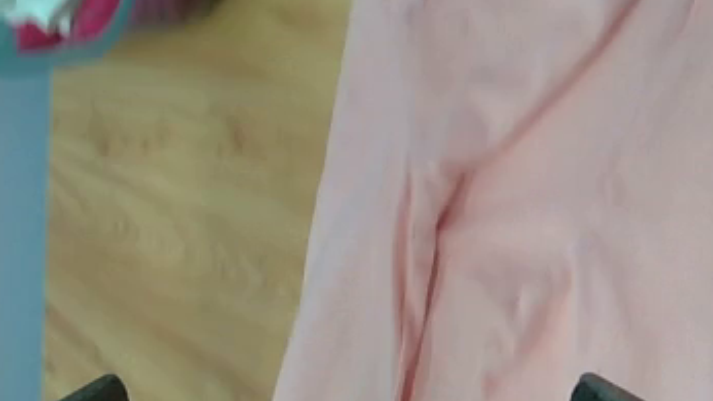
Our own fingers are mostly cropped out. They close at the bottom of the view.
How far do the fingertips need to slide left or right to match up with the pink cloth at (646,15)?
10.4 cm right, approximately.
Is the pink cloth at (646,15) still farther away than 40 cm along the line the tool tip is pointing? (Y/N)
N
